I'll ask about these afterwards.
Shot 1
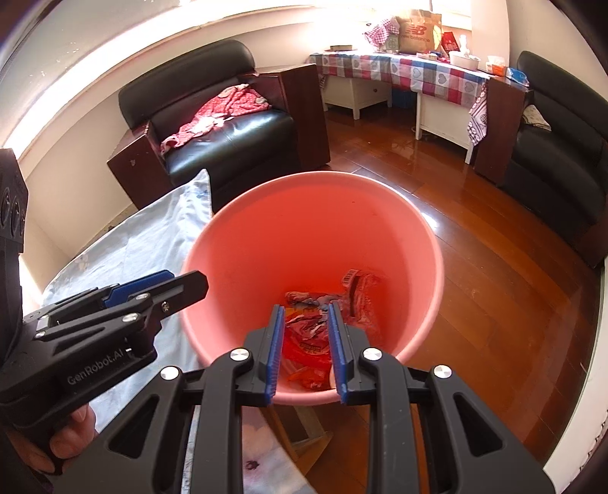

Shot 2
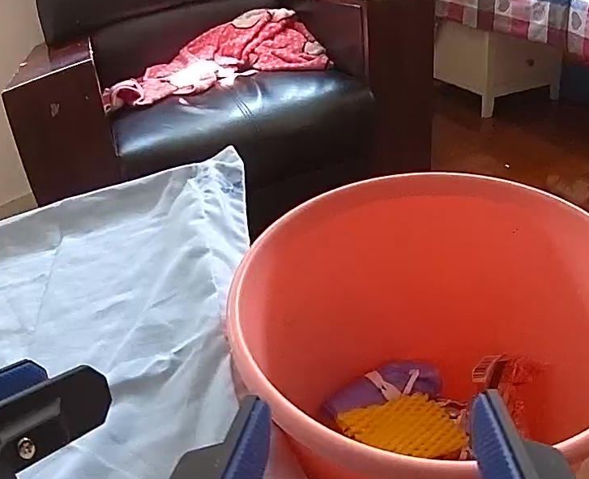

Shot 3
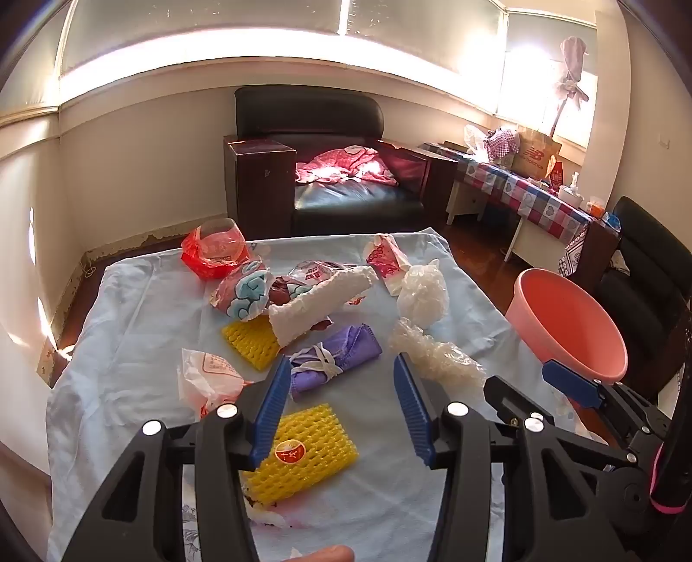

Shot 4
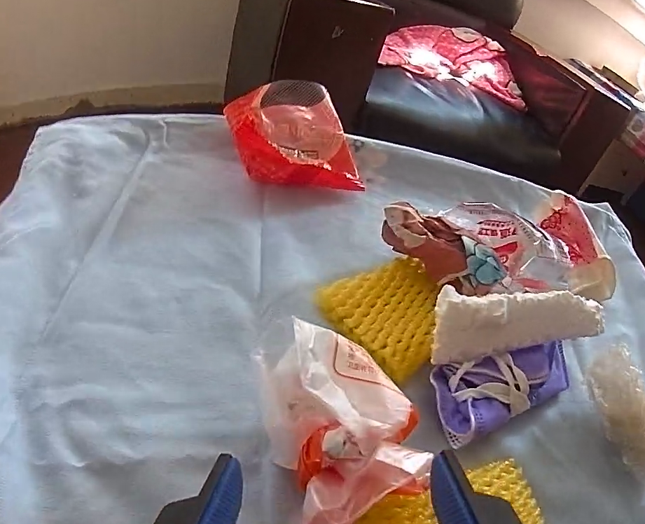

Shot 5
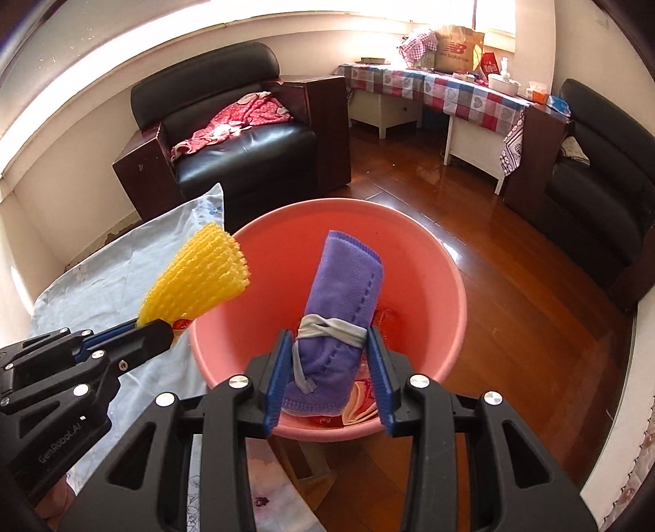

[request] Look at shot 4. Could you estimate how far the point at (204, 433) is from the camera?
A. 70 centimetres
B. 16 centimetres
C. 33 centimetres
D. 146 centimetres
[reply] B. 16 centimetres
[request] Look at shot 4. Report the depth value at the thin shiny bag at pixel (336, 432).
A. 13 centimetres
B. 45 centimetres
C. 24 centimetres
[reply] A. 13 centimetres
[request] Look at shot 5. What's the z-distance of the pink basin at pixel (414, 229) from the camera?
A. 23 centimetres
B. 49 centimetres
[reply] A. 23 centimetres
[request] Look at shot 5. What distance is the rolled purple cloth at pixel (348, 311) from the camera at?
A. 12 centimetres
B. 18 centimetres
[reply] A. 12 centimetres
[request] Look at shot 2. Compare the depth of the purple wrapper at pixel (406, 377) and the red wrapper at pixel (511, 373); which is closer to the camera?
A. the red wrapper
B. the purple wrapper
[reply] A. the red wrapper
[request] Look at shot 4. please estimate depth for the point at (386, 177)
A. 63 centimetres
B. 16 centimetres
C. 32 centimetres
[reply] C. 32 centimetres
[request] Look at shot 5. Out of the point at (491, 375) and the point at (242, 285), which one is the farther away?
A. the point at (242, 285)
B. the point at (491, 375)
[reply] B. the point at (491, 375)
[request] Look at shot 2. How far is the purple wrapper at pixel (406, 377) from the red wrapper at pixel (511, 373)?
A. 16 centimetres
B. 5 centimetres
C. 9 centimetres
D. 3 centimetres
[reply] C. 9 centimetres
